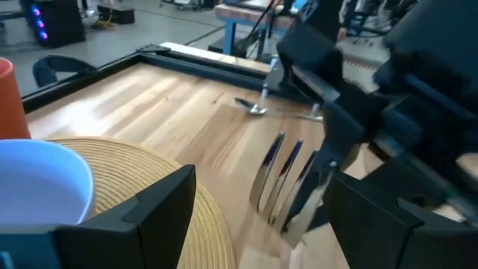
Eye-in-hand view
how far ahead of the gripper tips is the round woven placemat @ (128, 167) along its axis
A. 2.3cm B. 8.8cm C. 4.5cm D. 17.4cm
D

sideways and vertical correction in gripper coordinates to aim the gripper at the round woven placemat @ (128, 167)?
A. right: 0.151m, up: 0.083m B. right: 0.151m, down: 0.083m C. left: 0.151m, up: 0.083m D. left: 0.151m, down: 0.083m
D

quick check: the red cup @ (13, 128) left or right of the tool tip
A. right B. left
B

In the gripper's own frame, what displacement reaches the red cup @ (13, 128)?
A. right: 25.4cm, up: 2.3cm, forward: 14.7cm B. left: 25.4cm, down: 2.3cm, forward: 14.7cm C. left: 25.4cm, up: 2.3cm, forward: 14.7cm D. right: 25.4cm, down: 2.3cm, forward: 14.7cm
B

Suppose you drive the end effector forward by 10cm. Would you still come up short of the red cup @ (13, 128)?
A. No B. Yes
B

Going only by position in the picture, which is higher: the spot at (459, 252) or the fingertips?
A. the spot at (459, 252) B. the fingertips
B

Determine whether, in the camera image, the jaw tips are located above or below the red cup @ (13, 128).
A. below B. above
A

